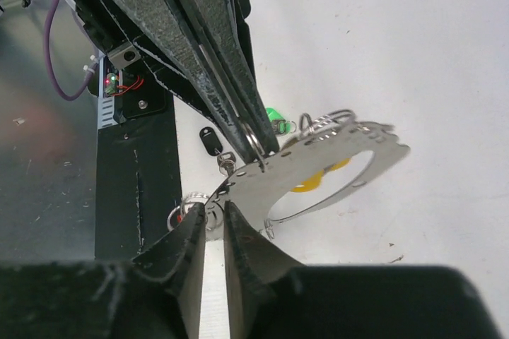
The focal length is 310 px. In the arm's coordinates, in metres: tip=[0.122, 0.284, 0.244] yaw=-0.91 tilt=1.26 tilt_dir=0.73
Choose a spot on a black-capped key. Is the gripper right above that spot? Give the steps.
Black-capped key: pixel (208, 138)
Going straight down, the gripper lands at: (257, 257)
Offset right in the picture ≈ -0.059 m
Offset up in the picture ≈ 0.161 m
Picture right, in the arm's axes = (cos(yaw), sin(yaw)) = (cos(-0.91), sin(-0.91)) = (0.614, -0.790)
Picture up, in the arm's axes = (-sin(yaw), cos(yaw)) = (0.790, 0.614)
Move = offset right * picture right + offset up * picture up = -0.059 * (0.614, -0.790) + 0.161 * (0.790, 0.614) = (0.091, 0.145) m
Target = tip + move = (0.122, 0.284) + (0.091, 0.145) = (0.213, 0.429) m
Length of the move = sqrt(0.091^2 + 0.145^2) = 0.171 m
Lined up (within 0.02 m)? 0.171 >= 0.02, so no
